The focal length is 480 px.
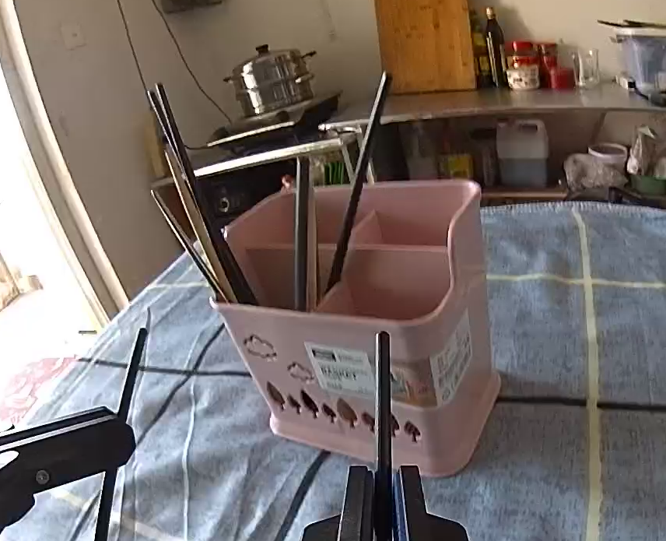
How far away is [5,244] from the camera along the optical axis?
10.500ft

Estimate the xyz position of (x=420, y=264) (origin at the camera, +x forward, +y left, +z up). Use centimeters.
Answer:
(23.8, -4.4, 0.4)

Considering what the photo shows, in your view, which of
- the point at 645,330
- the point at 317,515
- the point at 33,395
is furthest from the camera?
the point at 33,395

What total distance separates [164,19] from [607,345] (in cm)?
175.9

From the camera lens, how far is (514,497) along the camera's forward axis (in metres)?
0.216

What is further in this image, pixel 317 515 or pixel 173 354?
pixel 173 354

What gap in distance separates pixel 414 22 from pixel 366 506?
155.0 cm

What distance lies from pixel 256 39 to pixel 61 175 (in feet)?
2.764

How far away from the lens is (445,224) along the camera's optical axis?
0.268 m

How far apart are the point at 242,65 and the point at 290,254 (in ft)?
4.188

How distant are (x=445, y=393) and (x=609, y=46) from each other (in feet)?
4.763

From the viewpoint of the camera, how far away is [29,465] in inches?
4.74

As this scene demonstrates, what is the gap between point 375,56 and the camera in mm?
1523

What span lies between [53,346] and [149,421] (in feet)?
7.866

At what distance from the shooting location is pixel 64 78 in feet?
3.924

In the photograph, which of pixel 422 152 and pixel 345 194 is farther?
pixel 422 152

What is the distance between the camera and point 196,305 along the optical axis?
0.532 metres

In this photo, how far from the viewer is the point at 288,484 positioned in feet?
0.885

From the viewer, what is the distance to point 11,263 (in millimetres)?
3348

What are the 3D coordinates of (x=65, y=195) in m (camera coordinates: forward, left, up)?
(1.295, 0.813, 0.261)

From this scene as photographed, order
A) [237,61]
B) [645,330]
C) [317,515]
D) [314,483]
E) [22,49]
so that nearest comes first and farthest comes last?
[317,515] → [314,483] → [645,330] → [22,49] → [237,61]

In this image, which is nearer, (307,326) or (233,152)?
(307,326)

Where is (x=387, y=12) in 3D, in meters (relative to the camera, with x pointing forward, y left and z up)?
(1.396, -0.154, 0.850)
